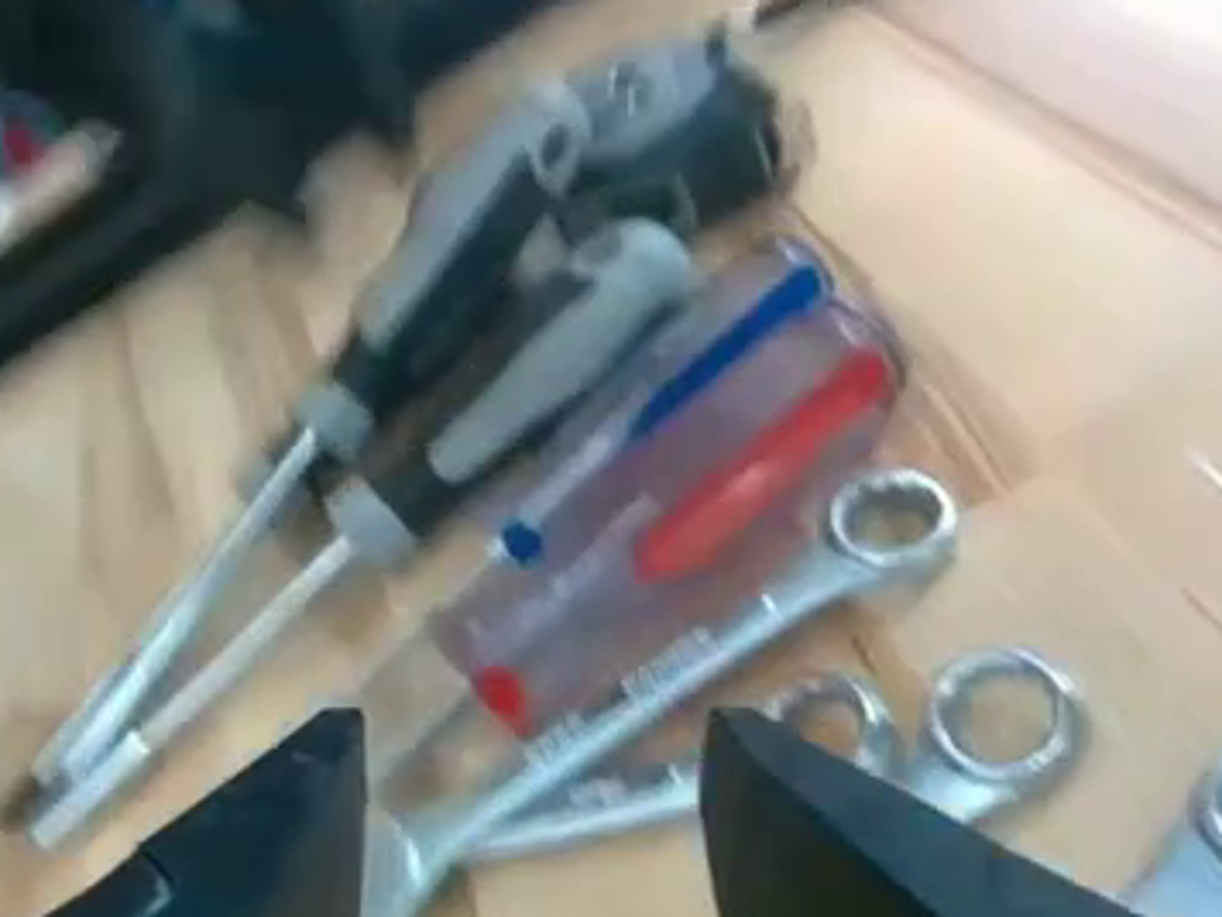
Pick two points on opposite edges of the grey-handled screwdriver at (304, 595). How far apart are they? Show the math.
Real size ≈ 20.1 cm
Edges: (54, 847), (668, 232)
Apparent size = √((668 - 54)² + (847 - 232)²) = 869 px
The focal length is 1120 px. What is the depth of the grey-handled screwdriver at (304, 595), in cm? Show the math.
Distance from the camera = focal length · real size / apparent size = 1120 · 20.1 / 869 = 25.9 cm
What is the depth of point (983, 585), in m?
0.192
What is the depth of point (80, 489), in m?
0.355
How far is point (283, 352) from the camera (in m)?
0.345
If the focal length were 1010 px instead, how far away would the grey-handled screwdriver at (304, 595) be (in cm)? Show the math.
Distance from the camera = focal length · real size / apparent size = 1010 · 20.1 / 869 = 23.4 cm
